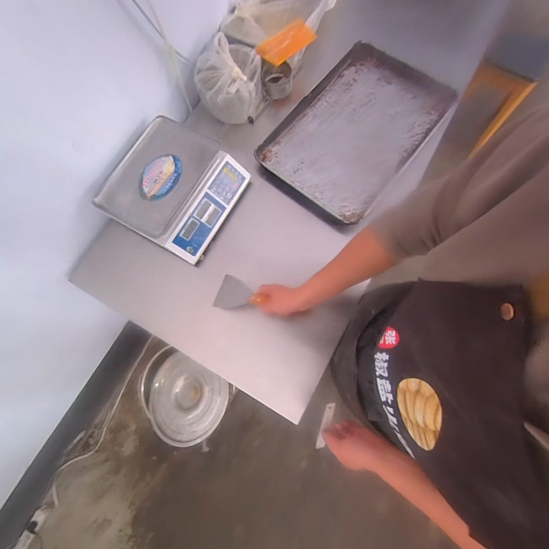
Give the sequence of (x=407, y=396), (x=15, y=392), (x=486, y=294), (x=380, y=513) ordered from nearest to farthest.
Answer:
1. (x=486, y=294)
2. (x=407, y=396)
3. (x=15, y=392)
4. (x=380, y=513)

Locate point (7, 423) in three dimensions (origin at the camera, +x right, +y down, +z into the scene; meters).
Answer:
(-1.137, 0.634, 1.105)

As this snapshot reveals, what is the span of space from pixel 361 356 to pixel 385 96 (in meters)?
0.897

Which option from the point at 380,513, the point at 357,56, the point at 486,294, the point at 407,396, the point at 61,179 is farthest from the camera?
the point at 380,513

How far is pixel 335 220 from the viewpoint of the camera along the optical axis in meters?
0.785

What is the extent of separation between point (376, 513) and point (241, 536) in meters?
0.698

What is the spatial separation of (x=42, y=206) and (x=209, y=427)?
97.7cm

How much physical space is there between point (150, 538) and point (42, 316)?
1.270m

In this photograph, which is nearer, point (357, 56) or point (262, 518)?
point (357, 56)

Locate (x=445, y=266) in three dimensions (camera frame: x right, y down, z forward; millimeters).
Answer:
(193, -9, 293)

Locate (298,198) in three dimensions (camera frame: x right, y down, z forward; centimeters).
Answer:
(7.6, -24.1, 81.9)

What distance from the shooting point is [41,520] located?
1.360m

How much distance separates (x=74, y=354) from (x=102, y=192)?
80.2 centimetres

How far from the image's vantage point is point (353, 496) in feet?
4.314

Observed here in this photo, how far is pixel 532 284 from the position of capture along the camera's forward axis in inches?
8.08

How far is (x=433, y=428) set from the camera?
0.298 metres

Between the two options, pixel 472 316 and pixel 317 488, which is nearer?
pixel 472 316

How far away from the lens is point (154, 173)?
745 mm

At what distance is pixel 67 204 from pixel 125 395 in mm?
1117

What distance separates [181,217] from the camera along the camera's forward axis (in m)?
0.744

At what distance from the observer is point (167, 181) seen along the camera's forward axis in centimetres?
74.3

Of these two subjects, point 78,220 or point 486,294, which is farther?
point 78,220

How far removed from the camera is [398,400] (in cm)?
36.5
